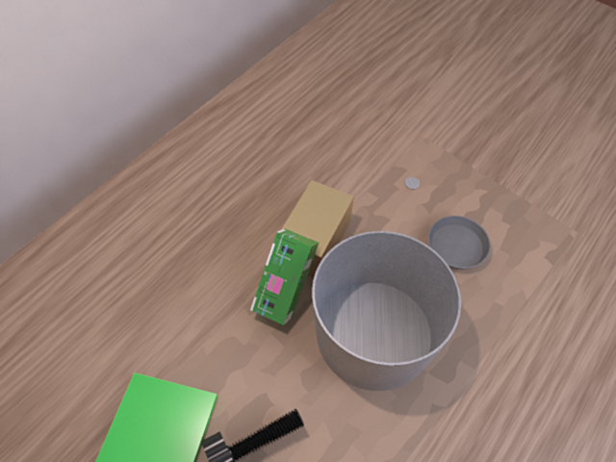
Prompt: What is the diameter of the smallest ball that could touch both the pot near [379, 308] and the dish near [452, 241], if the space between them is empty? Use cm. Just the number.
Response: 5.5

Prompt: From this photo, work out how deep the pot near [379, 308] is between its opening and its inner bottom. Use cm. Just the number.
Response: 9.8

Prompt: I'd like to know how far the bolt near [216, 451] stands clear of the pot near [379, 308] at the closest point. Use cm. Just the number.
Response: 5.9

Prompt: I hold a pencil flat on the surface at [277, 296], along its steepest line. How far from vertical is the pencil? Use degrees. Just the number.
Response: 46

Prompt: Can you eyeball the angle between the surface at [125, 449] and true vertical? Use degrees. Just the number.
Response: 90

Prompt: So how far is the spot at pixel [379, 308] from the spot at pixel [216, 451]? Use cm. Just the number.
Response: 24.0

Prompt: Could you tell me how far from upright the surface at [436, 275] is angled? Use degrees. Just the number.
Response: 4

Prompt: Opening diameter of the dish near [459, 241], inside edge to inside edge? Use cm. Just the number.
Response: 7.2

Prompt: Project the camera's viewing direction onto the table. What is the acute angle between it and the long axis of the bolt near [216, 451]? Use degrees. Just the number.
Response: 60

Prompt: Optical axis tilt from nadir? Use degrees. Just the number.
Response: 33

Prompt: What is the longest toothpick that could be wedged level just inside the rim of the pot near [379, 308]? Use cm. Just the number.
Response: 14.0

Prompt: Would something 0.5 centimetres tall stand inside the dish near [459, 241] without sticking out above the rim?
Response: Yes.

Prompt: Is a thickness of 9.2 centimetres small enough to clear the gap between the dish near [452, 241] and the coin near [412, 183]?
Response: No.

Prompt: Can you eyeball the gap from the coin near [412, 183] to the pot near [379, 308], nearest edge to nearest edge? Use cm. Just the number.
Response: 14.8

